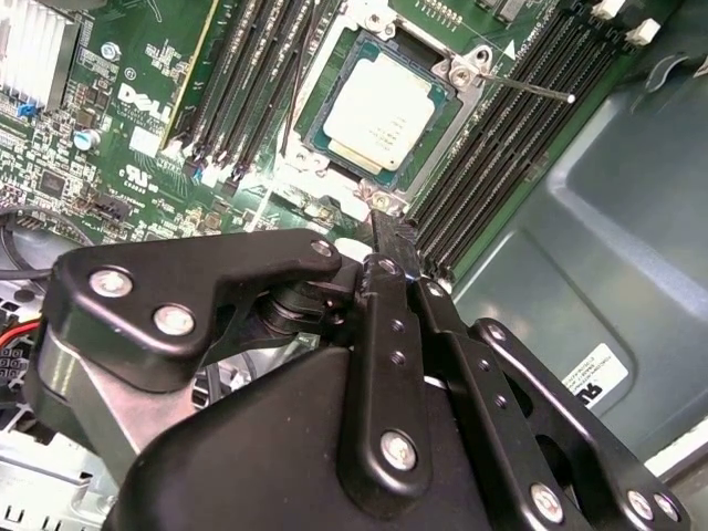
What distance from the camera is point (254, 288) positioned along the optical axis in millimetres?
95

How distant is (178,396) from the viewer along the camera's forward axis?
70 millimetres

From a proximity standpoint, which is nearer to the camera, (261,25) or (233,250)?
(233,250)

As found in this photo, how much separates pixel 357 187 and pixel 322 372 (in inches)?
6.14

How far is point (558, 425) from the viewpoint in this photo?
100 mm

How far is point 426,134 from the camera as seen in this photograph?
8.50 inches

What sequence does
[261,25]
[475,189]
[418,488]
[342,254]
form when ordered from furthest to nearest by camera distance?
[475,189]
[261,25]
[342,254]
[418,488]

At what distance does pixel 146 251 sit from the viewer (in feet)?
0.26

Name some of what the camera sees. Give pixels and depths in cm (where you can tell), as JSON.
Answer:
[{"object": "thin wire locking lever", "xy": [531, 87]}, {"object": "cpu", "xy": [378, 111], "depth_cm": 20.4}]

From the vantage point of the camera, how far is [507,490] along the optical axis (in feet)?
0.22

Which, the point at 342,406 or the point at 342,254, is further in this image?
the point at 342,254

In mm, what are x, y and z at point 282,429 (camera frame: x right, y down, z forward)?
(-11, 25, 66)

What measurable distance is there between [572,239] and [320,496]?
16.9 centimetres

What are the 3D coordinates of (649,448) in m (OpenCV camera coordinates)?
(0.083, 0.052, 0.121)

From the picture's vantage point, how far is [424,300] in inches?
4.83

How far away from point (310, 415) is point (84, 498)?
0.22m

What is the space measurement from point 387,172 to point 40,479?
23.2 centimetres

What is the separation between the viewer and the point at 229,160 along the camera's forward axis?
216 millimetres
